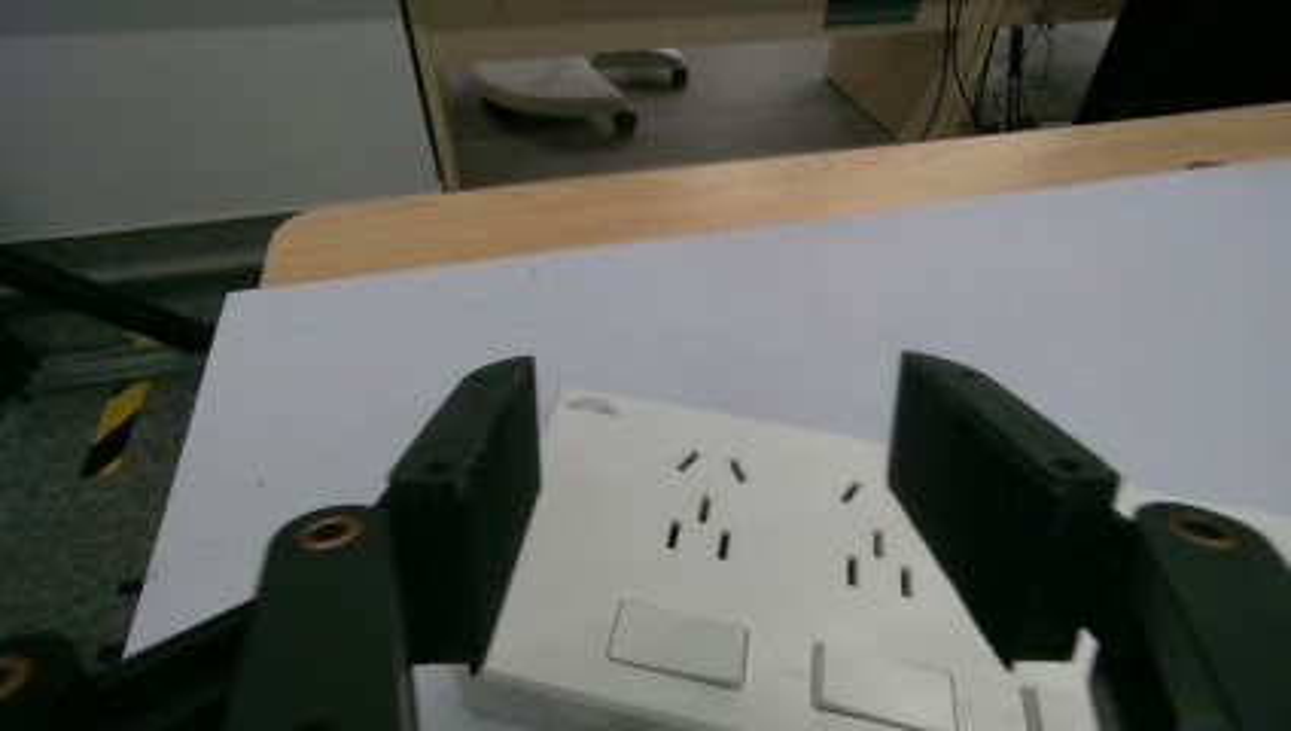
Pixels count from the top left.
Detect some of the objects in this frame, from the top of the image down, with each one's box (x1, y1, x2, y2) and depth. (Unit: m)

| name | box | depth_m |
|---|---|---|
| white chair base | [472, 49, 688, 134] | 1.675 |
| white power strip | [460, 393, 1093, 731] | 0.159 |

